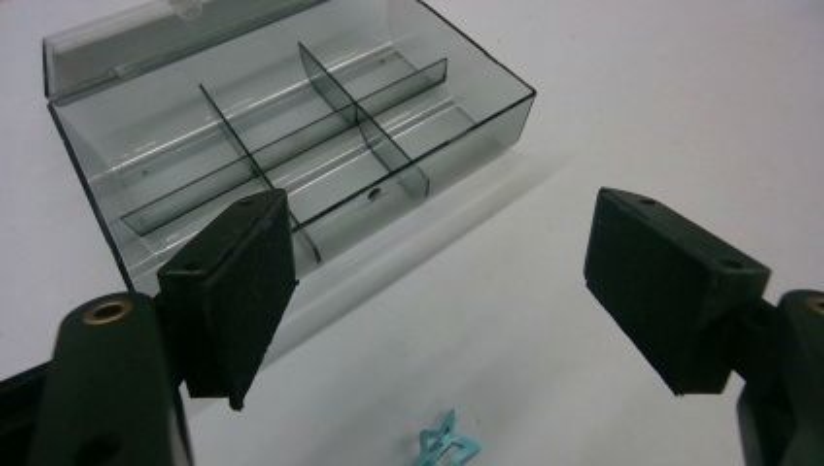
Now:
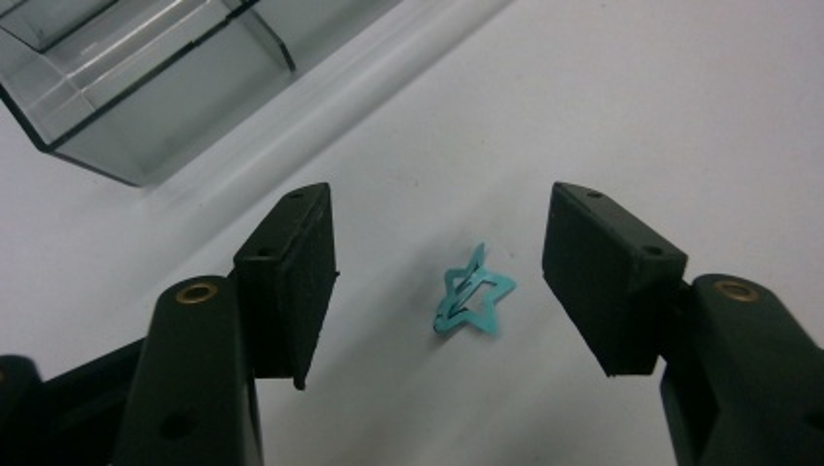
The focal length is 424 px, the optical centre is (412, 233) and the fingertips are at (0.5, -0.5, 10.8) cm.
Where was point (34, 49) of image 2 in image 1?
[137, 233]
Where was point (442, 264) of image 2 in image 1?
[418, 425]
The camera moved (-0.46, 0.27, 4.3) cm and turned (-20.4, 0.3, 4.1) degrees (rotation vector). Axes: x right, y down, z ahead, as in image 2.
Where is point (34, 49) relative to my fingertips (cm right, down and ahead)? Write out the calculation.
Match in image 1: (137, 233)
Lens distortion: small
Without the rotation = (137, 233) rotated by (20.4, -0.3, -4.1) degrees = (113, 97)
Disparity in x = 113 − 34 = 79 px
Pixels from centre = 113 − 412 = -299 px
Depth = (focal length × move right − pixels from centre × move ahead) / disparity = (424 × (-0.46) − (-299) × 4.3) / 79 = (-195.04 − (-1285.7)) / 79 = 1090.66 / 79 = 13.8 cm
Right of the camera = (x − centre x) × depth / focal length = (34 − 412) × 13.8 / 424 = -12.3 cm
Down from the camera = (y − centre y) × depth / focal length = (49 − 233) × 13.8 / 424 = -6.0 cm
Offset = (right, down, depth) − fingertips = (-12.3, -6.0, 13.8) − (0.5, -0.5, 10.8) = (-12.8, -5.5, 3.0) cm
If I closed now, would that point be between the fingertips? no
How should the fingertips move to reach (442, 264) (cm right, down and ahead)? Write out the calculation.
Match in image 1: (418, 425)
Lens distortion: small
Without the rotation = (418, 425) rotated by (20.4, -0.3, -4.1) degrees = (423, 262)
Disparity in x = 423 − 442 = -19 px
Pixels from centre = 423 − 412 = 11 px
Depth = (focal length × move right − pixels from centre × move ahead) / disparity = (424 × (-0.46) − 11 × 4.3) / (-19) = (-195.04 − 47.3) / (-19) = -242.34 / (-19) = 12.8 cm
Right of the camera = (x − centre x) × depth / focal length = (442 − 412) × 12.8 / 424 = 0.9 cm
Down from the camera = (y − centre y) × depth / focal length = (264 − 233) × 12.8 / 424 = 0.9 cm
Offset = (right, down, depth) − fingertips = (0.9, 0.9, 12.8) − (0.5, -0.5, 10.8) = (0.4, 1.4, 2.0) cm
If I closed now, would that point be between the fingertips? no
